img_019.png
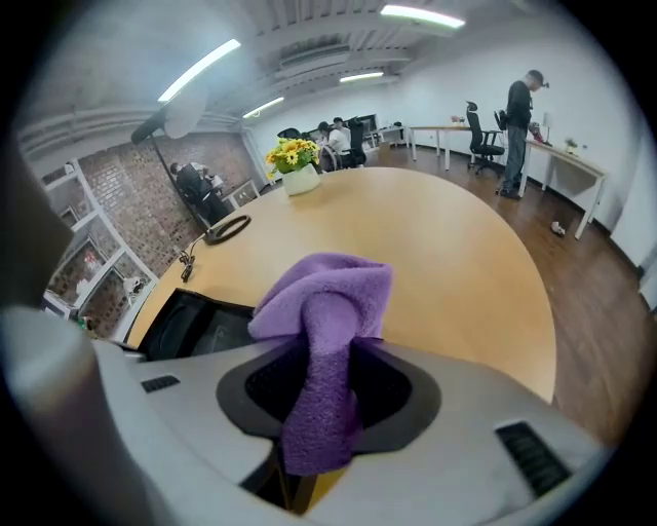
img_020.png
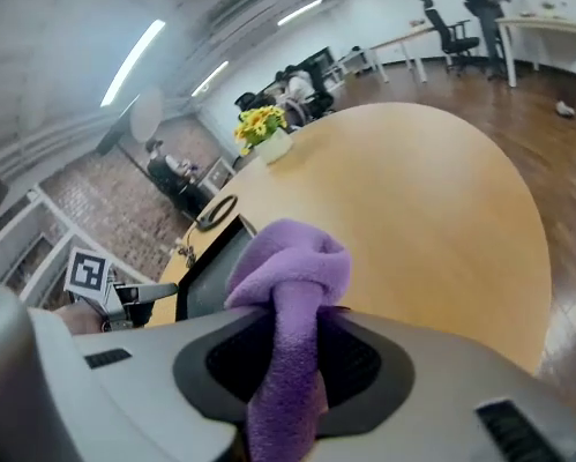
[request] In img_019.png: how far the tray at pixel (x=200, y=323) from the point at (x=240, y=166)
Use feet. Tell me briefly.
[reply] Looks like 17.2 feet.
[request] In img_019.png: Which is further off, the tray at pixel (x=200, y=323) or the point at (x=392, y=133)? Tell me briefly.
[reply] The point at (x=392, y=133), it's more distant.
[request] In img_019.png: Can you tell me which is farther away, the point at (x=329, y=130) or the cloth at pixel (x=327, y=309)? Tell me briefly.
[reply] Probably the point at (x=329, y=130).
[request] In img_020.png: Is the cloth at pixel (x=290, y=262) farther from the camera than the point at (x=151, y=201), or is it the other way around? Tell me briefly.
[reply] The point at (x=151, y=201) is deeper.
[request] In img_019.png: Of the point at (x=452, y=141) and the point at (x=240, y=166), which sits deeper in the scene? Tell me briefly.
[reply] The point at (x=240, y=166) is further away.
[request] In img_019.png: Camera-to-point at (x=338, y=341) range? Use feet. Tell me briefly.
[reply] I'd estimate 0.3 feet.
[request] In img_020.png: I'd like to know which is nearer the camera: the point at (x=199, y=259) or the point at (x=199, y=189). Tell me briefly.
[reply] The point at (x=199, y=259), it seems.
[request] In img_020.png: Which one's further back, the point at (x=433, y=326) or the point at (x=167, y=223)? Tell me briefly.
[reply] The point at (x=167, y=223) is more distant.
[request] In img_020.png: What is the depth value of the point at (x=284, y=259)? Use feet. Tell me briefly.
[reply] The camera is 0.3 feet from the point at (x=284, y=259).
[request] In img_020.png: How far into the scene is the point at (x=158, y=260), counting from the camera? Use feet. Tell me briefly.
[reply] About 7.0 feet.
